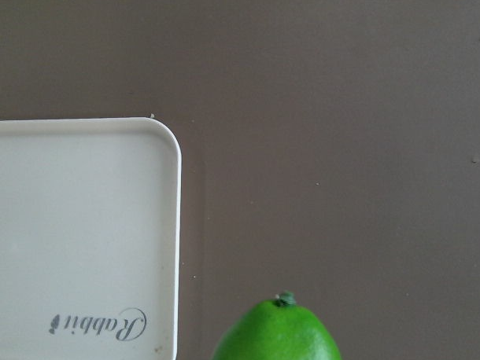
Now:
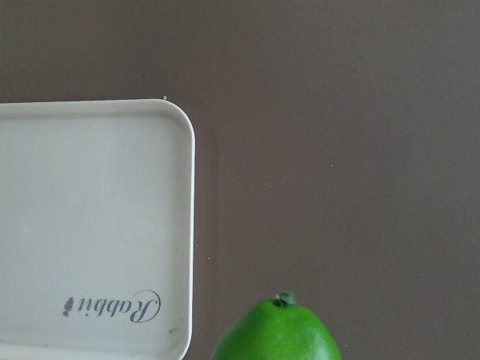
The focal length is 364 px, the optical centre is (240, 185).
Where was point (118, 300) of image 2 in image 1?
[104, 318]
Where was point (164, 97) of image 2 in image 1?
[152, 116]
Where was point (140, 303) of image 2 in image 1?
[126, 321]
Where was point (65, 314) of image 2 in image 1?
[51, 331]
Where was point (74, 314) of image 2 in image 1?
[60, 331]
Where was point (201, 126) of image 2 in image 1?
[187, 144]
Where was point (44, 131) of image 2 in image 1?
[32, 148]
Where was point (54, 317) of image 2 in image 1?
[40, 335]
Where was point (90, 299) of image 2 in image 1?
[76, 316]
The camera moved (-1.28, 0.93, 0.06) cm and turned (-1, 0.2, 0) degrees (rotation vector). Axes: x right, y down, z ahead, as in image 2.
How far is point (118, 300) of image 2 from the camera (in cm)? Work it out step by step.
Match in image 1: (104, 318)
Lens distortion: small
Corrected for the turn = (104, 318) rotated by (1, -0.2, 0) degrees = (103, 311)
Shift in x = 103 − 118 = -15 px
Pixels from centre = 103 − 240 = -137 px
Depth = (focal length × move right − pixels from centre × move ahead) ÷ shift = (364 × (-1.28) − (-137) × 0.06) ÷ (-15) = (-465.92 − (-8.22)) ÷ (-15) = -457.7 ÷ (-15) = 30.5 cm
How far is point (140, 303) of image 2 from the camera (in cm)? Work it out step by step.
Match in image 1: (126, 321)
Lens distortion: small
Corrected for the turn = (126, 321) rotated by (1, -0.2, 0) degrees = (125, 314)
Shift in x = 125 − 140 = -15 px
Pixels from centre = 125 − 240 = -115 px
Depth = (focal length × move right − pixels from centre × move ahead) ÷ shift = (364 × (-1.28) − (-115) × 0.06) ÷ (-15) = (-465.92 − (-6.9)) ÷ (-15) = -459.02 ÷ (-15) = 30.6 cm
